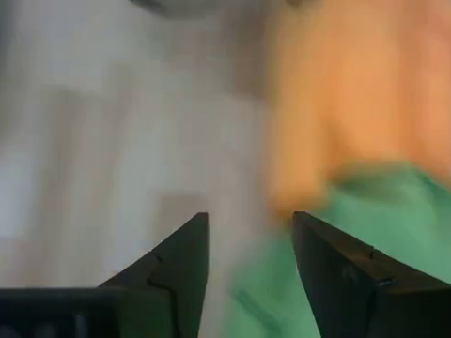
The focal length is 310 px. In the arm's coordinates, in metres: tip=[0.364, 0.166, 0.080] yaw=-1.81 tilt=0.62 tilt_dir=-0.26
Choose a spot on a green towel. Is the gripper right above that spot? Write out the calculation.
Green towel: at (439, 228)
Where the gripper would land: (236, 236)
Offset right in the image ≈ 0.139 m
Offset up in the image ≈ 0.006 m
Image right, in the arm's axes = (cos(yaw), sin(yaw)) = (cos(-1.81), sin(-1.81)) = (-0.237, -0.972)
Image up, in the arm's axes = (-sin(yaw), cos(yaw)) = (0.972, -0.237)
Move = offset right × image right + offset up × image up = 0.139 × (-0.237, -0.972) + 0.006 × (0.972, -0.237) = (-0.027, -0.137) m
Goal = tip + move = (0.364, 0.166) + (-0.027, -0.137) = (0.337, 0.029) m
Distance to move = √((-0.027)² + (-0.137)²) = 0.140 m
Lined up (within 0.02 m)? 0.140 ≥ 0.02, so no
